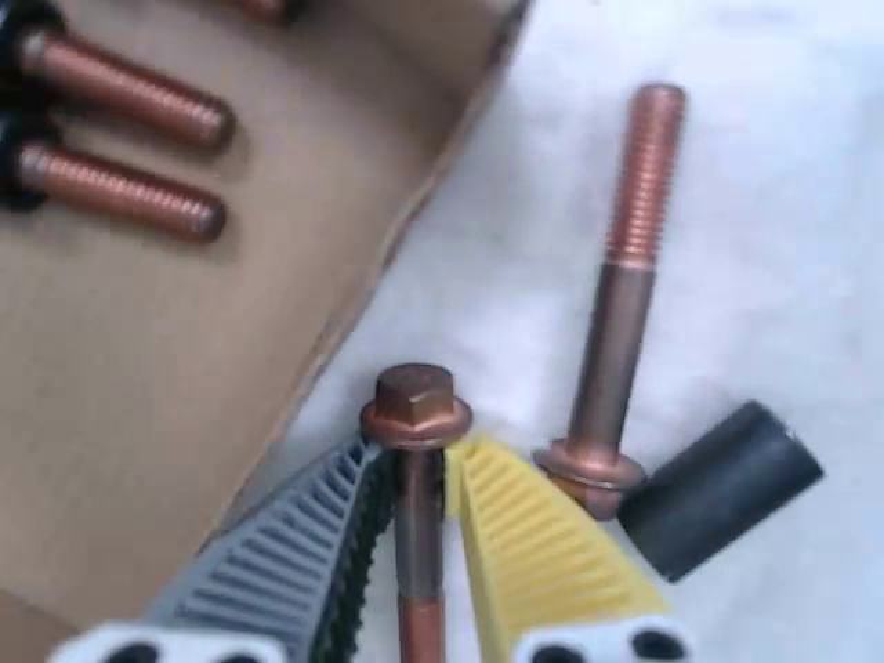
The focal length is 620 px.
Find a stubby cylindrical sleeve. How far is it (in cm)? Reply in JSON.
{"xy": [720, 488], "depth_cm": 13.3}
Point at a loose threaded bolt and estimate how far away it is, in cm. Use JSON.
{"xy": [618, 276], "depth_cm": 12.7}
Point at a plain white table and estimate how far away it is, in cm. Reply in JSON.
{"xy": [775, 166], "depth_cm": 12.1}
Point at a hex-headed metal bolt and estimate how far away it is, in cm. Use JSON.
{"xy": [416, 406], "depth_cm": 11.7}
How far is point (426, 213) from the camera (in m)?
0.134
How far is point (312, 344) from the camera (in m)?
0.148
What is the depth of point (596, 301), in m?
0.132
